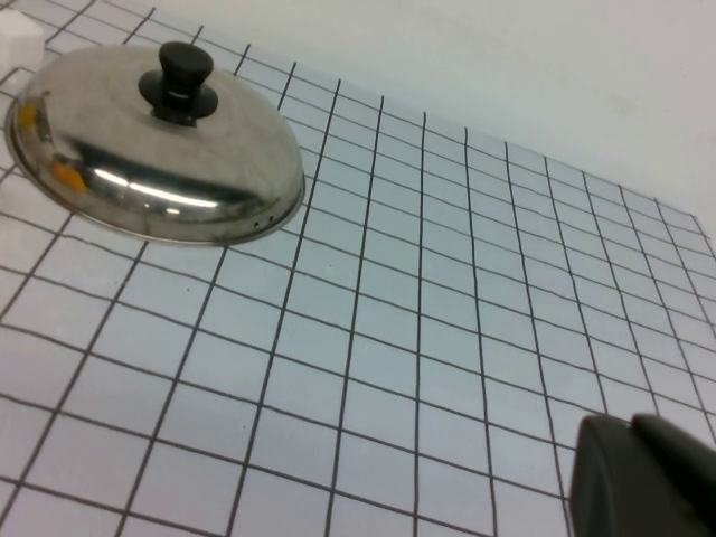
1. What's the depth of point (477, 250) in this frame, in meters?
The camera is 0.611 m from point (477, 250).
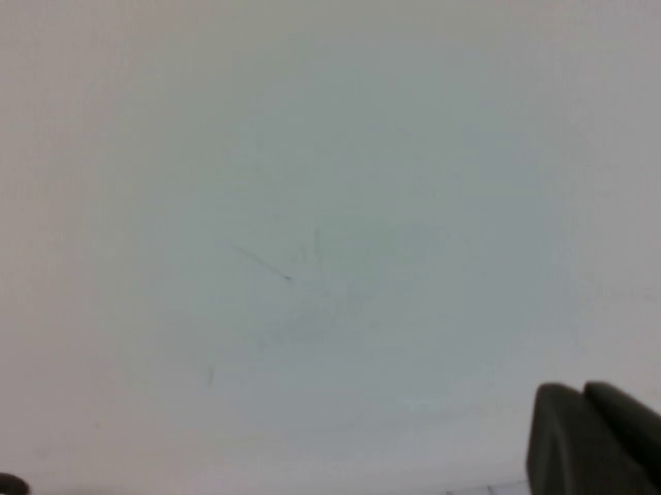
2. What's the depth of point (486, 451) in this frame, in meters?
The camera is 0.731 m from point (486, 451).
